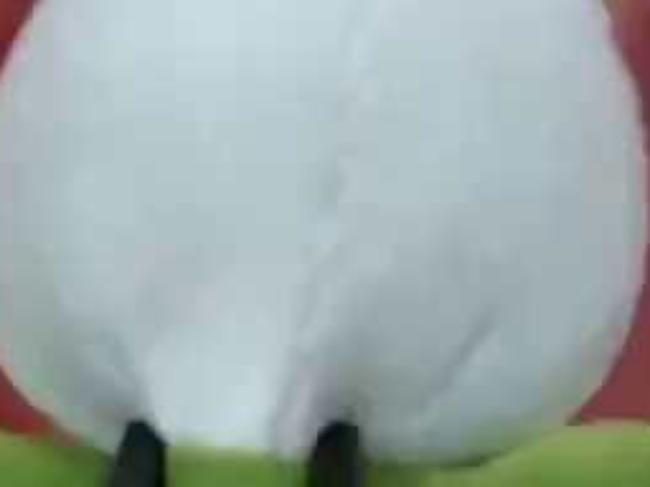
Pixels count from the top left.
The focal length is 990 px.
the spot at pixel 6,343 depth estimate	155mm
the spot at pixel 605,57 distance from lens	153mm
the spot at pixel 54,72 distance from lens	142mm
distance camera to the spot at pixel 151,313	135mm
